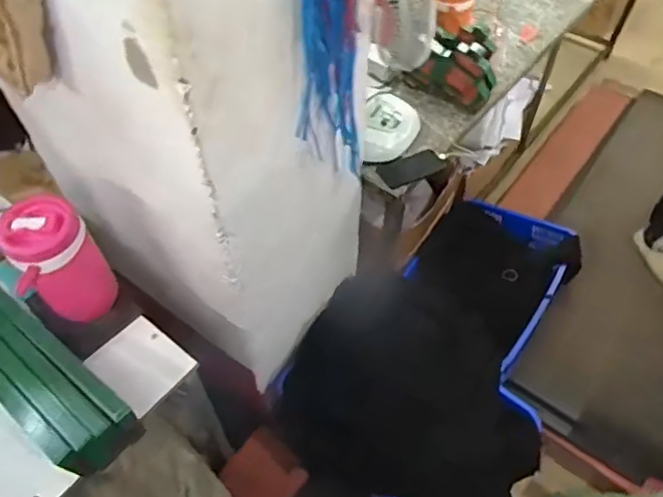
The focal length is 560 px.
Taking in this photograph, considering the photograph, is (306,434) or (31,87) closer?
(31,87)

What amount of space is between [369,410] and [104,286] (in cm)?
77.7

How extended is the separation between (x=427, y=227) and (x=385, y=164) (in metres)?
0.437

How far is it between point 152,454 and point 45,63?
30.09 inches

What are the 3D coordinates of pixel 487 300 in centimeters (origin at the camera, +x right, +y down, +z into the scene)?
(46.4, 15.3, 166.4)

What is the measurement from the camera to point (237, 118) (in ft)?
2.782

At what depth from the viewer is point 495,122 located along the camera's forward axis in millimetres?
1843

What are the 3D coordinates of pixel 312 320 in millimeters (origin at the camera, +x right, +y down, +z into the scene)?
(-54, 203, 1579)

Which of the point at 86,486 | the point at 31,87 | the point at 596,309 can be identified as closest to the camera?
the point at 31,87

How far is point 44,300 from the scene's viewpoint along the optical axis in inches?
39.66

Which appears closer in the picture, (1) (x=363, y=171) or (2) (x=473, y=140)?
(1) (x=363, y=171)

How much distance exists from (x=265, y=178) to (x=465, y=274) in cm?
92.2

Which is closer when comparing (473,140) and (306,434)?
(306,434)

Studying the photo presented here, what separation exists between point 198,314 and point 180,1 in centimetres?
91.1

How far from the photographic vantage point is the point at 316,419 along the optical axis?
1525mm

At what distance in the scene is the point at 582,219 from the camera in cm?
219.8

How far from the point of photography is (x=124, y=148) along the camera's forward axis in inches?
44.62

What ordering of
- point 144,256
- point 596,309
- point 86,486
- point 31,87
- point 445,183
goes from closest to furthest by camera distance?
point 31,87, point 86,486, point 144,256, point 445,183, point 596,309

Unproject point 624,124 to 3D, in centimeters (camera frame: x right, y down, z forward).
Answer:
(116.6, -49.3, 224.2)

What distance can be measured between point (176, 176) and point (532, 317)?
3.500 ft

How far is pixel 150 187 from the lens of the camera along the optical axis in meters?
1.221

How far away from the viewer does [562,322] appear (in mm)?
1996

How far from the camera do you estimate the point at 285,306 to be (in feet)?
4.753
